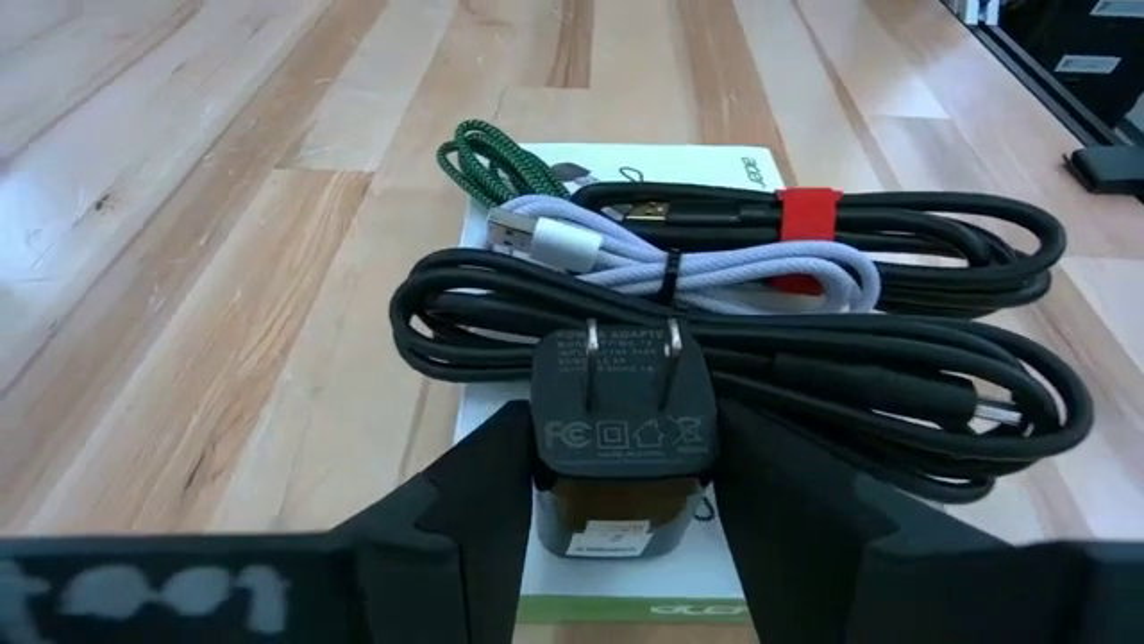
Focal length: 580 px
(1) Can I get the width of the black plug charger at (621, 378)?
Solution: 0.029 m
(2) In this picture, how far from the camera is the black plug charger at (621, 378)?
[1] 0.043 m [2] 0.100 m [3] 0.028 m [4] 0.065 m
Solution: 2
